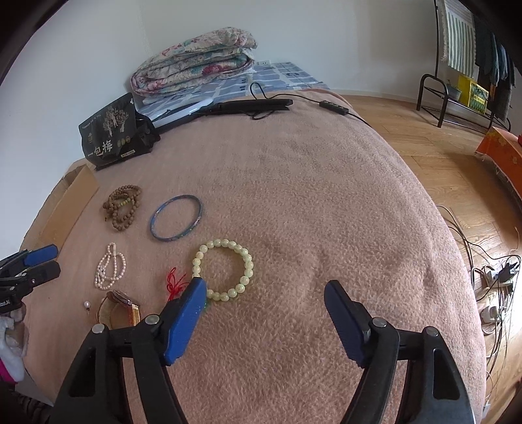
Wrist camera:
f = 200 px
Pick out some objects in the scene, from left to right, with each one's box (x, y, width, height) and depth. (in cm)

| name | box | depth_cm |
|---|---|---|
| black snack bag | [79, 93, 81, 76] | 34.2 |
| white pearl bracelet | [94, 243, 32, 47] | 18.9 |
| brown wooden bead bracelet | [103, 185, 38, 46] | 27.5 |
| black hair straightener | [198, 98, 95, 17] | 38.8 |

